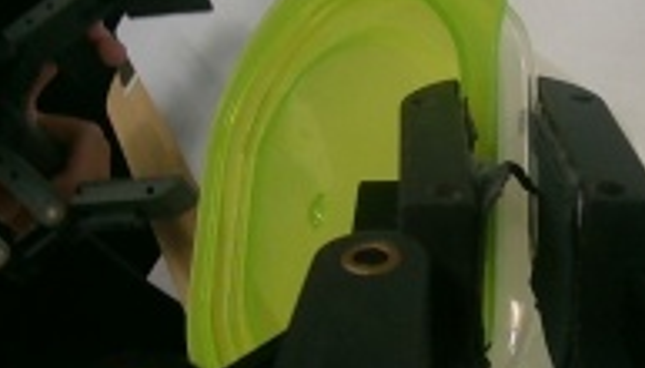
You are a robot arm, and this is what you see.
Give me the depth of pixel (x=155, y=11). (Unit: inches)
The camera is 12.9 in from pixel (x=155, y=11).
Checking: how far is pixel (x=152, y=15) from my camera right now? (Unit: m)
It's about 0.328 m away.
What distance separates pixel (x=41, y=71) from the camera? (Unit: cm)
32.2 cm, roughly.
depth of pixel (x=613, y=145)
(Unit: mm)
Approximately 87 mm.
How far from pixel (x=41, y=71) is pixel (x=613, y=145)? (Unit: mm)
Somewhere around 284 mm.
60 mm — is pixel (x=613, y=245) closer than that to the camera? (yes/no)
no
